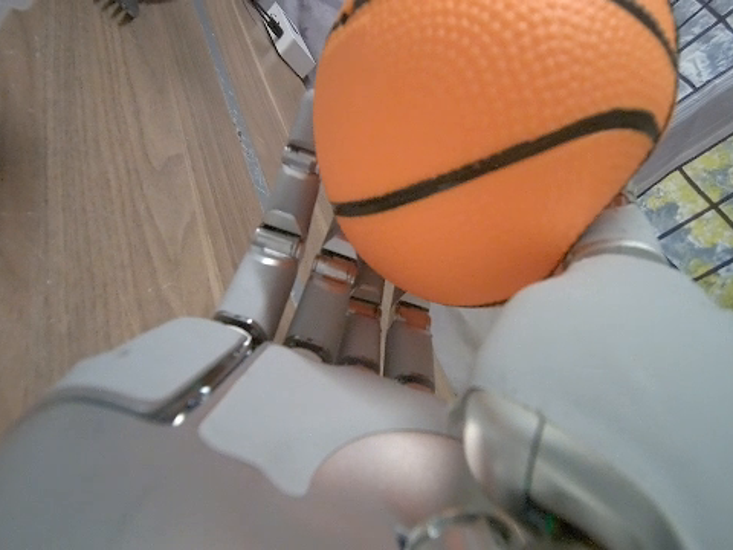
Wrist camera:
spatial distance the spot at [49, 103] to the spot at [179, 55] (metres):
0.199
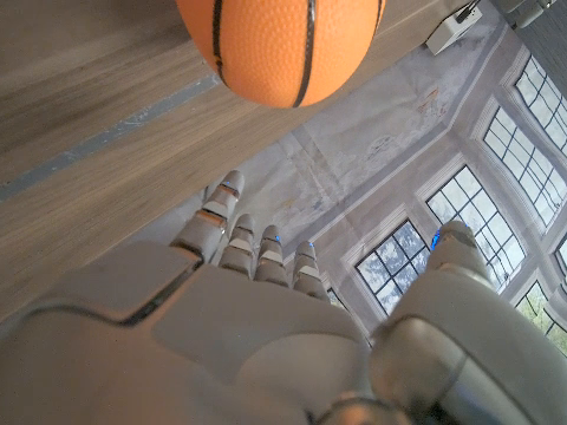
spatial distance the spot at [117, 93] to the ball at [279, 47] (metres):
0.163
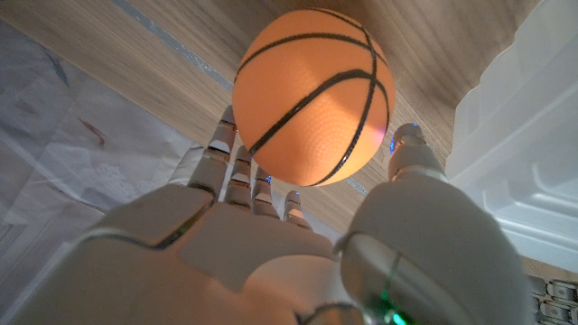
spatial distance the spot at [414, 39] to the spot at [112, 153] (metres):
0.504
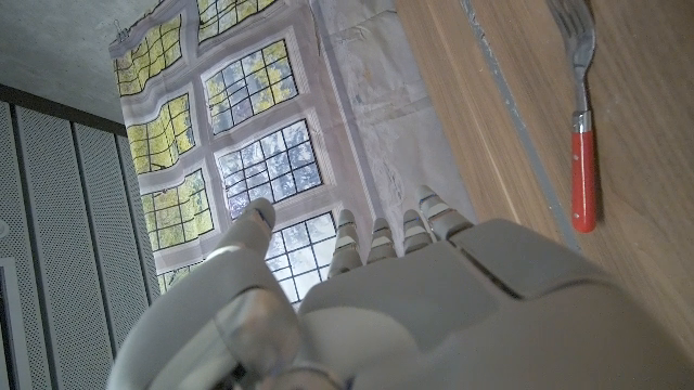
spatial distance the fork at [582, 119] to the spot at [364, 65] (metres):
0.495
